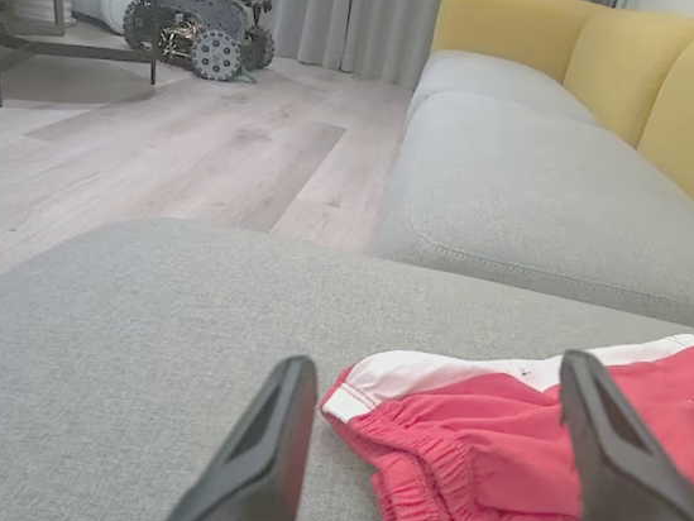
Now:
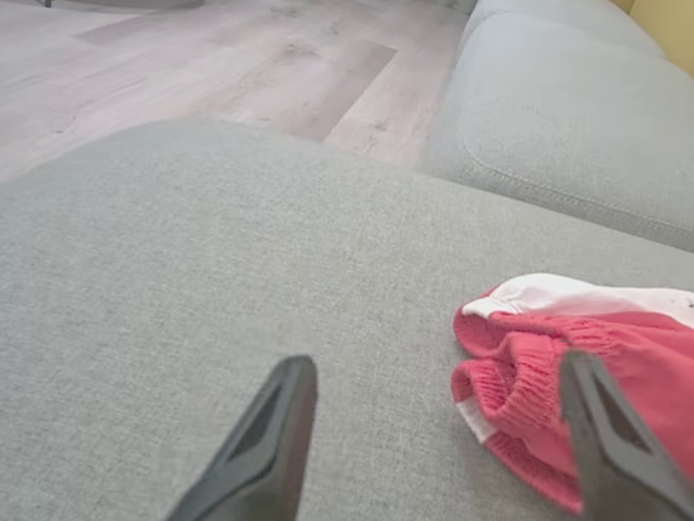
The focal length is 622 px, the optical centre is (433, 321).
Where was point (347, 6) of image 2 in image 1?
[295, 90]
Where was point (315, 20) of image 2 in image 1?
[265, 105]
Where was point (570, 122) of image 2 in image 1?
[510, 194]
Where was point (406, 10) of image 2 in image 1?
[352, 90]
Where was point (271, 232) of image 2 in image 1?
[226, 329]
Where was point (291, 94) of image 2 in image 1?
[244, 177]
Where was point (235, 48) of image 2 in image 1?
[187, 136]
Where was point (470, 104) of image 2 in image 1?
[415, 183]
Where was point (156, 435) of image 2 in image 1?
out of view
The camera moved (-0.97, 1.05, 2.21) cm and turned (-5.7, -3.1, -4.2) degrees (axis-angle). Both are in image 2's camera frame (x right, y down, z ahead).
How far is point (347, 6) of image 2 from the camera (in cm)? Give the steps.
Same point in image 1: (295, 90)
Lens distortion: small
Without the rotation = (295, 90) rotated by (5.7, 3.1, 4.2) degrees = (345, 11)
Shift in y = 11 − 6 = 5 px, too small to triangulate
Depth ≈ 271.2 cm
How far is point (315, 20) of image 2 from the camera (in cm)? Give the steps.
Same point in image 1: (265, 105)
Lens distortion: small
Without the rotation = (265, 105) rotated by (5.7, 3.1, 4.2) degrees = (313, 25)
Shift in y = 25 − 20 = 5 px, too small to triangulate
Depth ≈ 232.1 cm
